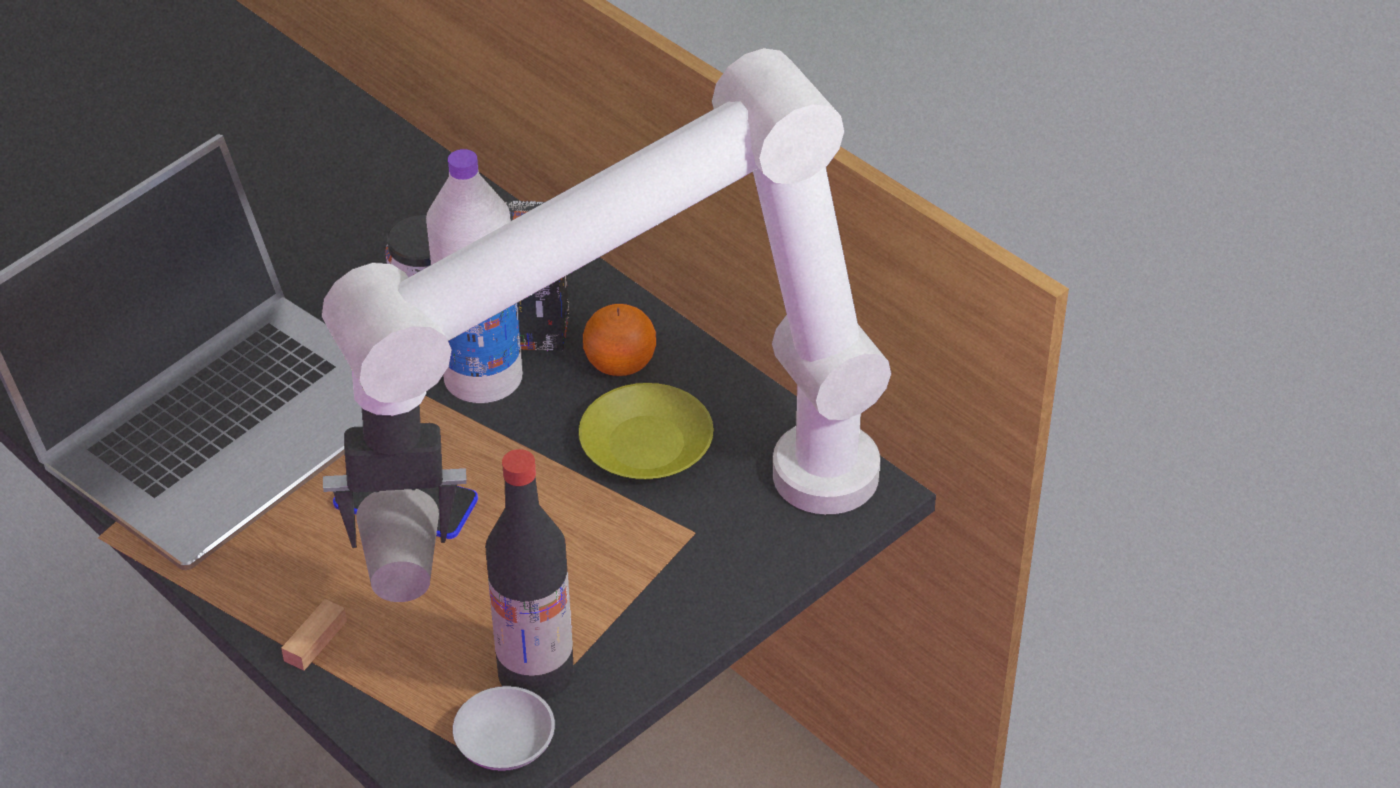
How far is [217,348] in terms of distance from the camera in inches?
106.94

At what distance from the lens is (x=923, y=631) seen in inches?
119.53

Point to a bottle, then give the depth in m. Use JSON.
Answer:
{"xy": [529, 587], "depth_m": 2.252}

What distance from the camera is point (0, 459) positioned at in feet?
12.42

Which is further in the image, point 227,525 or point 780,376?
point 780,376

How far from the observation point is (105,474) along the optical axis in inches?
101.45

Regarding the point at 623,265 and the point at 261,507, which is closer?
the point at 261,507

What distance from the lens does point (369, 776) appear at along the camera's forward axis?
2.31 metres

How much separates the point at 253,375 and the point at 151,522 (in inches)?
9.21

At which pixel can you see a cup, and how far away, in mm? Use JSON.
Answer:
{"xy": [398, 542], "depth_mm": 2302}

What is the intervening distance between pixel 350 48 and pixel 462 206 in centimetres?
97.6

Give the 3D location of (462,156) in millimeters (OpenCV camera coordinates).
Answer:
(-245, -245, 2485)

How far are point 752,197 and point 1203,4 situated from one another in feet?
6.85

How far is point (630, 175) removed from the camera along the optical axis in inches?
84.87

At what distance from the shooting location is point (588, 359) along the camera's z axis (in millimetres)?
2683

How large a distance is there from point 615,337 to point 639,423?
0.10 metres

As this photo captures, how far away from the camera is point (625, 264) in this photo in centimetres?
312.8

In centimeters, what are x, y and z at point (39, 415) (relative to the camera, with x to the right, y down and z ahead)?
(-70.6, 2.3, 257.3)

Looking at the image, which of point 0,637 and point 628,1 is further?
point 628,1
